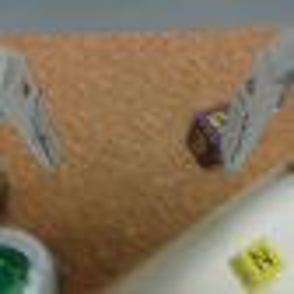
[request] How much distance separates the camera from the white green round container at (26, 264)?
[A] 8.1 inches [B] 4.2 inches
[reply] [A] 8.1 inches
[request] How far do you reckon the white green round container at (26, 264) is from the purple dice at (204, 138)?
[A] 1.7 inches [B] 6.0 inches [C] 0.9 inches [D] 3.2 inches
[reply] [B] 6.0 inches
